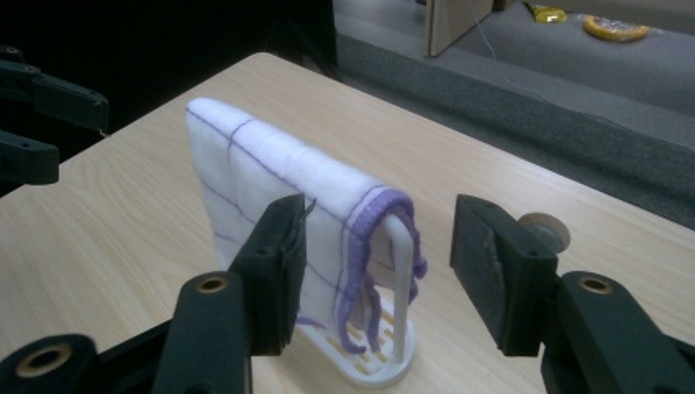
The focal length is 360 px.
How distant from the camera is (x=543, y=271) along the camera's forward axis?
7.0 centimetres

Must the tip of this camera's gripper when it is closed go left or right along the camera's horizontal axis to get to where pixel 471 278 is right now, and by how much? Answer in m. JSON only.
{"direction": "right", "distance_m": 0.023}

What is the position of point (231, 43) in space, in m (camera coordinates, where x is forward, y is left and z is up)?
(1.265, 0.409, 0.546)

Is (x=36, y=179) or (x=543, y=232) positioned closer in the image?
(x=36, y=179)

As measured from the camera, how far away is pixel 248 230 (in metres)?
0.209

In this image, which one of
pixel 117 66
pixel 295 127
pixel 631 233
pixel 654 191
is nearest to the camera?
pixel 631 233

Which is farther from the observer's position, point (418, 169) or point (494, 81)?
point (494, 81)

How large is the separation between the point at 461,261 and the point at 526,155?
4.368ft

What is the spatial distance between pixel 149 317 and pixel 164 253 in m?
0.070

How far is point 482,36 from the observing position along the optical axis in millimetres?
1779

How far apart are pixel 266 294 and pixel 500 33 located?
2.074 meters

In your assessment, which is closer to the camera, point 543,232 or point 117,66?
point 543,232

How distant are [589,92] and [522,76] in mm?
269

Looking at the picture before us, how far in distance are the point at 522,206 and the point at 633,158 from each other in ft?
3.832

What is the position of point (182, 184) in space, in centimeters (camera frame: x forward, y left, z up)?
(44.2, 20.4, 1.5)

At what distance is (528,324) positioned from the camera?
7.4cm

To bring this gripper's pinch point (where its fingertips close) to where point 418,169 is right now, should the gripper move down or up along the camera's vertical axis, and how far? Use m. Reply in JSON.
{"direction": "up", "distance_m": 0.038}

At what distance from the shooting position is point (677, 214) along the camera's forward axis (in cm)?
105.9

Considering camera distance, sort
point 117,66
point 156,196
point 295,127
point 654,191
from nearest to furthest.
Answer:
1. point 156,196
2. point 295,127
3. point 117,66
4. point 654,191

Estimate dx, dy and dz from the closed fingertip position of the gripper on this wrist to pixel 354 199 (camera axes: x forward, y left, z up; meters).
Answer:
(0.031, 0.006, 0.005)

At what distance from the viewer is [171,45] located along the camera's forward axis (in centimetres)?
108.2

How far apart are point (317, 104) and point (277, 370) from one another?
1.180ft

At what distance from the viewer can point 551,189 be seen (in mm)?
382

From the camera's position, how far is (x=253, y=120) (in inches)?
7.21

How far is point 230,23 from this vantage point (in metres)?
1.225

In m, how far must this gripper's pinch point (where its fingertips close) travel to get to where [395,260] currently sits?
0.048

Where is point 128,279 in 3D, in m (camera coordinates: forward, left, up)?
(0.363, 0.224, -0.085)
